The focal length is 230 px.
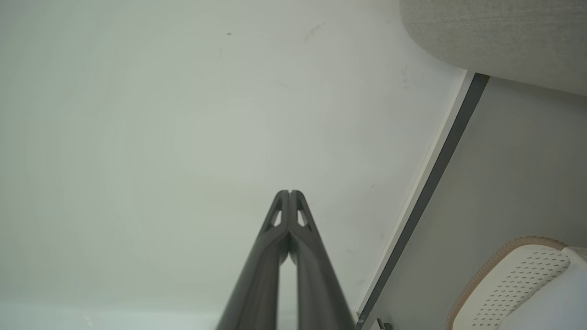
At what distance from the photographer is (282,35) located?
1.452 feet

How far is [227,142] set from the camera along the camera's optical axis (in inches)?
21.69

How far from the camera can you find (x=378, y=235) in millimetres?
745

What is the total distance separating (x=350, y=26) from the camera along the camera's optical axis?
439mm

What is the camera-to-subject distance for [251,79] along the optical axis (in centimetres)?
48.1

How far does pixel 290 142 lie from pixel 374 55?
26.6cm

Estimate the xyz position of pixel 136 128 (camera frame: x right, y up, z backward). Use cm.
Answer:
(-36.4, 13.0, -51.9)

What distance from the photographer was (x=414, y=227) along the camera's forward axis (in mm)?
734

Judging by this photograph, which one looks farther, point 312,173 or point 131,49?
point 312,173

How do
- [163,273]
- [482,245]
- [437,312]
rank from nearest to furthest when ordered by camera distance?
[482,245] → [437,312] → [163,273]

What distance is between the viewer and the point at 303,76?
482 millimetres

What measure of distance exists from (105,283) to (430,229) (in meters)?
1.126

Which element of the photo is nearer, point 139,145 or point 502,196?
point 502,196

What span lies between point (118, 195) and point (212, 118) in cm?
35.9

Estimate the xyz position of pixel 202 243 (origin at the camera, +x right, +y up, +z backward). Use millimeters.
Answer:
(-284, -194, -718)

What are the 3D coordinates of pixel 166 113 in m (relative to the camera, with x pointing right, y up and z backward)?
(-0.285, 0.160, -0.507)

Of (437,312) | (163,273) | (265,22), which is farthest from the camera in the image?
(163,273)

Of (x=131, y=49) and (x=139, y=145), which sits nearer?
(x=131, y=49)

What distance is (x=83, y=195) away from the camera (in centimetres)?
59.8

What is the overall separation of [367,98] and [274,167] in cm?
28.0

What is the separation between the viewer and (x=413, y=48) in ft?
1.525

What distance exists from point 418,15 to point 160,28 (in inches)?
17.85

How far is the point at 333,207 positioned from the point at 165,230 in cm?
51.9
